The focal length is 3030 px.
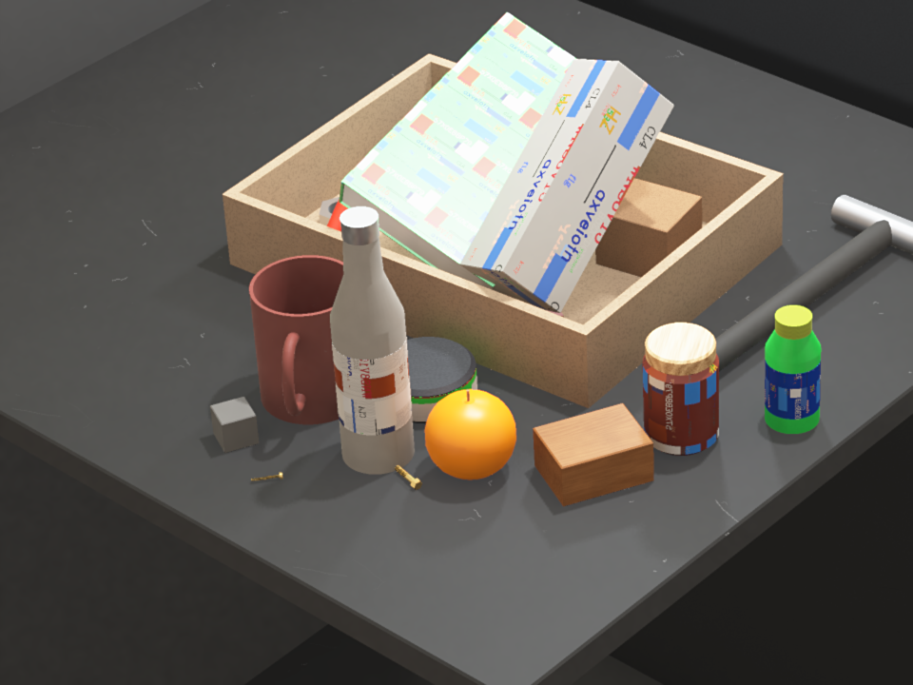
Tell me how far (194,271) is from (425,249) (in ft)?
0.801

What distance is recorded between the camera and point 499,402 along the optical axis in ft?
8.057

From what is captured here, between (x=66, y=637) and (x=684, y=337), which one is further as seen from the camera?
(x=66, y=637)

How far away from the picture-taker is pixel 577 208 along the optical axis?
8.414 feet

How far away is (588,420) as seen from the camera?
2464mm

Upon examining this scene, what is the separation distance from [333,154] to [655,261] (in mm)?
335

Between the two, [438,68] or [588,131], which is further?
[438,68]

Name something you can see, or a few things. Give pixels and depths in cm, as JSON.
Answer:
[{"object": "bottle", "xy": [792, 373], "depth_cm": 246.6}, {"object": "jar", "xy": [681, 389], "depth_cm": 243.9}]

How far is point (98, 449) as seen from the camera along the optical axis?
8.310 ft

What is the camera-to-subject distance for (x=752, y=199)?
2.661 meters

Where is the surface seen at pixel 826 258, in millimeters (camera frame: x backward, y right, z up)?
(-2670, 326, 74)

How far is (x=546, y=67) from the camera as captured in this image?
271.6 centimetres

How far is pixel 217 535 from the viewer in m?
2.432

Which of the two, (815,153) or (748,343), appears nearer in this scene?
(748,343)

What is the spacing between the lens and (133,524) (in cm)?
338.3

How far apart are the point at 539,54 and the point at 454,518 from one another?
499mm

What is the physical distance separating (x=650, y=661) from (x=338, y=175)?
1004mm

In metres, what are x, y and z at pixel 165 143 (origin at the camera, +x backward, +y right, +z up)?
(-2.936, -0.281, 0.193)
